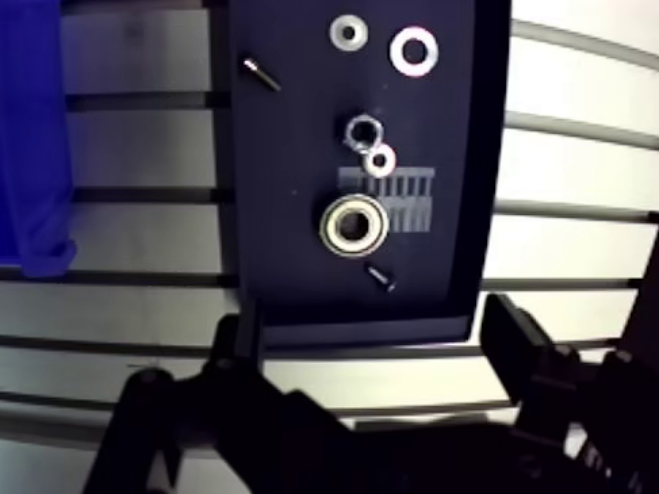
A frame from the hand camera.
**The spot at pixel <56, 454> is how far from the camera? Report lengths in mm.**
Approx. 312 mm.

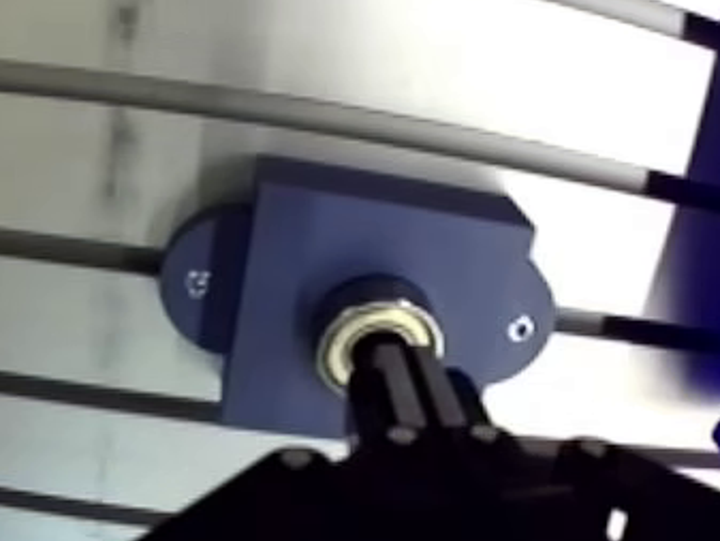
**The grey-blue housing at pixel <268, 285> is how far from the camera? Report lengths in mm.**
Approx. 214 mm.

